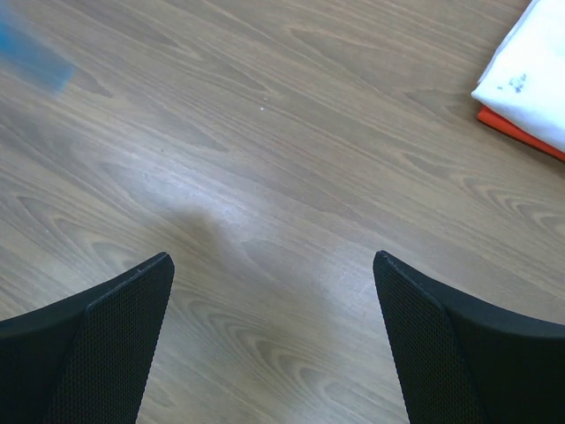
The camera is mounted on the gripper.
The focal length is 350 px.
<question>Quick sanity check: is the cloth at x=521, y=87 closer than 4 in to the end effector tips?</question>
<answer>no</answer>
